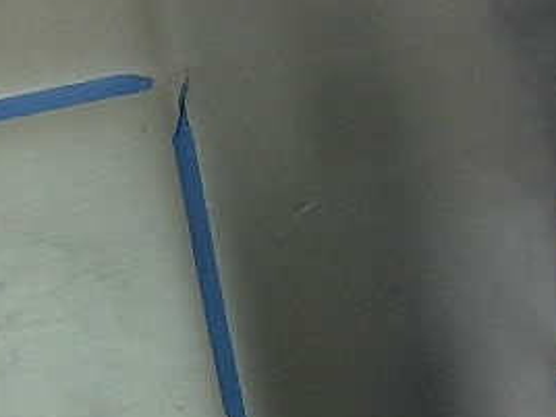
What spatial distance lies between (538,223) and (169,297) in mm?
181

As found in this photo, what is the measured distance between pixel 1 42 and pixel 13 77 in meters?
0.017

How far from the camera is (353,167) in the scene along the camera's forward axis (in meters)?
0.463

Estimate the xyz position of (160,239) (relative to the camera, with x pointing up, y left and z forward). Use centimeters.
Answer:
(-1.5, 5.7, 46.1)

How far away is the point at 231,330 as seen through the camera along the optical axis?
46.9cm

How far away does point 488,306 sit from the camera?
0.475 metres

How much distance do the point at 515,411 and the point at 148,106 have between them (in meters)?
0.234

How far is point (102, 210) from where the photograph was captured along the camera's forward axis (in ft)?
1.504

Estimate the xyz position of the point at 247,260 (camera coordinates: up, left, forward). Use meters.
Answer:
(-0.025, 0.015, 0.465)

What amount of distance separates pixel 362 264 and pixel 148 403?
12.6 centimetres

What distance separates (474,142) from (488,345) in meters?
0.100

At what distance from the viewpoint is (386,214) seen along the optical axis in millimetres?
466

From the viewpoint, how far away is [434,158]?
1.524 feet

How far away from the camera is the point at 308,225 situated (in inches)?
18.30

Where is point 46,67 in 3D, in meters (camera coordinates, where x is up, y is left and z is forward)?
(0.067, 0.109, 0.449)

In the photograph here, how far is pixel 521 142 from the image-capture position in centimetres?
46.6

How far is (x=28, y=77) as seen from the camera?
1.473ft
